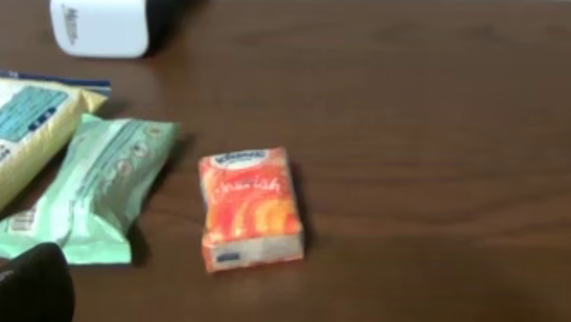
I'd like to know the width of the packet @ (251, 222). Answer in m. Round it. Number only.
0.05

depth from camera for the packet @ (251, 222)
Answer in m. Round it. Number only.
0.29

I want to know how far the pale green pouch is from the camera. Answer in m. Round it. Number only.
0.29

